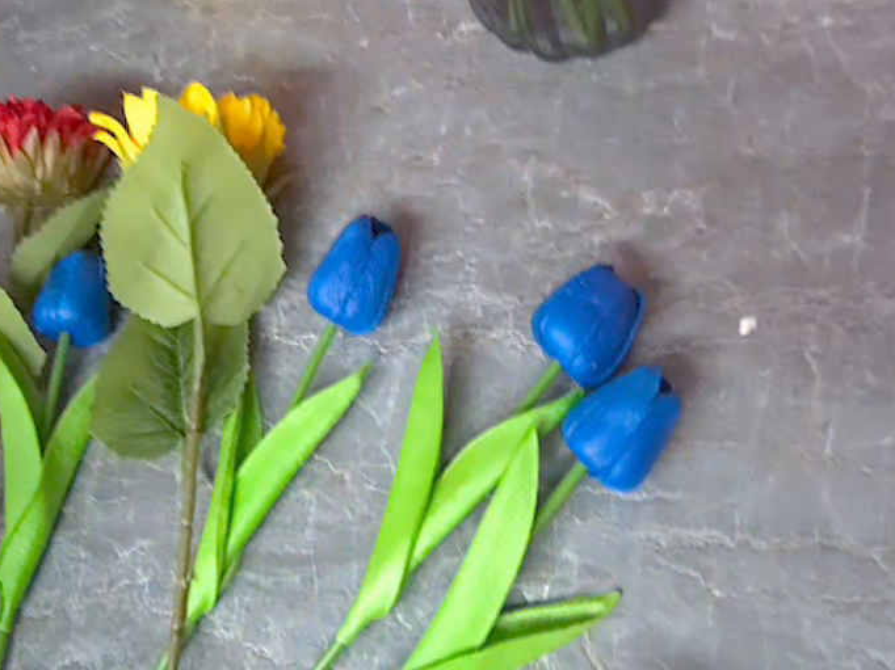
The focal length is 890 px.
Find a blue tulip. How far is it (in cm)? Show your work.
Position in the image: (353, 285)
Edge pixels: (331, 322), (393, 231)
Span in the image = sqrt((393 - 331)^2 + (322 - 231)^2) = 110 px
Physical span ≈ 4.4 cm
Depth = focal length * physical span / span in the image = 890 * 4.4 / 110 = 35.6 cm
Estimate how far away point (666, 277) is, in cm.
35.6
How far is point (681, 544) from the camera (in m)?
0.32
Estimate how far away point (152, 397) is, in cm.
38.2
